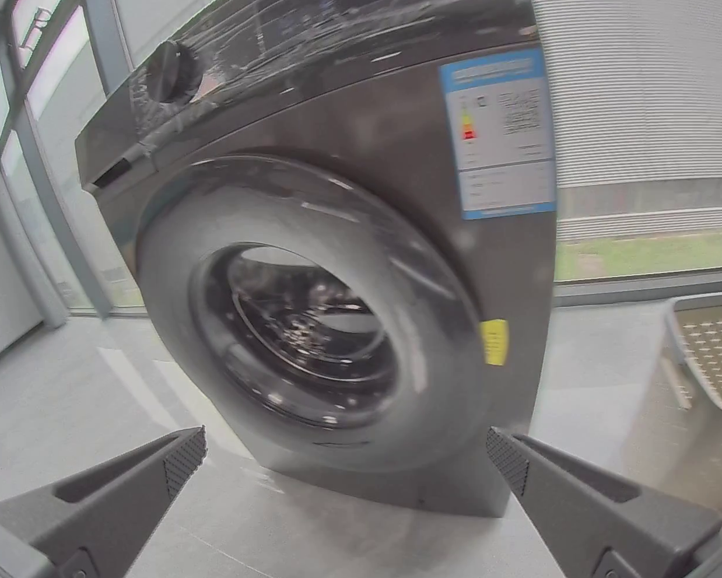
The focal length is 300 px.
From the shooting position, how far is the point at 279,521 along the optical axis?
1.893 feet

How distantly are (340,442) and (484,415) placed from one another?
0.819 ft

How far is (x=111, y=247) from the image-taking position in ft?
5.538

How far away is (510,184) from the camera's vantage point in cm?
19.7

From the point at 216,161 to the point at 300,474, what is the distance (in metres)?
0.669

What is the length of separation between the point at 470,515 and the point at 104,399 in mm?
1550

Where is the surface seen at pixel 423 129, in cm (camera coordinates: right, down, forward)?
(4.5, -11.1, 19.5)

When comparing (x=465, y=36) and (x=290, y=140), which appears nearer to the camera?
(x=465, y=36)

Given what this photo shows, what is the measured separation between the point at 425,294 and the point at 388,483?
1.389 feet

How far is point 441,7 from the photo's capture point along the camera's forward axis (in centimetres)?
14.1

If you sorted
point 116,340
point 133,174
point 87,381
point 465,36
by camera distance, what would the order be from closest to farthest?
point 465,36 → point 133,174 → point 87,381 → point 116,340

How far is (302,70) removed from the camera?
189mm

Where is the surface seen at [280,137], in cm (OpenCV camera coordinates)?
(-6.5, -12.6, 22.9)

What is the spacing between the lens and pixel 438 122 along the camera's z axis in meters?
0.189

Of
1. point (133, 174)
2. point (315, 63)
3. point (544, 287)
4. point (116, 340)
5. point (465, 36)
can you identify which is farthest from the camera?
point (116, 340)

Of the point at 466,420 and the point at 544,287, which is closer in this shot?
the point at 544,287

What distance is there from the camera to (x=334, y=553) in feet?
1.638

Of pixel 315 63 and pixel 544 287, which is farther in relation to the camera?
pixel 544 287

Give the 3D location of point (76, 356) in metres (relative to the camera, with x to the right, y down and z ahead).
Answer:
(-1.994, 0.501, 1.580)

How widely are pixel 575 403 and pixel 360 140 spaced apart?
80.9 cm

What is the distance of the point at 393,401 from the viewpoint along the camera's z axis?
14.68 inches

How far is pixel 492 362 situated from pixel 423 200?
0.565 feet

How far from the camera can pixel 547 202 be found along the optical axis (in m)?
0.195
